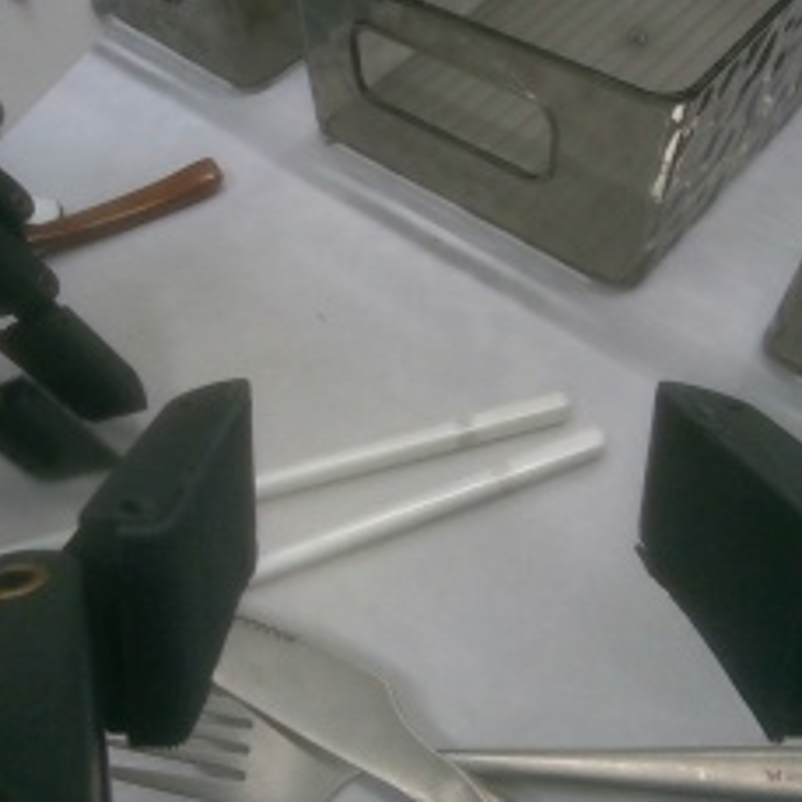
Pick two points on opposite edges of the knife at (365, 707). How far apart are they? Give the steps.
Actual span ≈ 1.9 cm
Edges: (339, 755), (380, 681)
Span in pixels = sqrt((380 - 339)^2 + (755 - 681)^2) = 85 px
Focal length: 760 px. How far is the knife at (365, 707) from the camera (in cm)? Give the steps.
Depth = focal length * actual span / span in pixels = 760 * 1.9 / 85 = 17.0 cm
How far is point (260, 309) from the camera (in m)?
0.27
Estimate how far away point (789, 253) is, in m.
0.26
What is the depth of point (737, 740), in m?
0.18
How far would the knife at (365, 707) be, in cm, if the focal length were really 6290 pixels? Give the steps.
Depth = focal length * actual span / span in pixels = 6290 * 1.9 / 85 = 140.6 cm
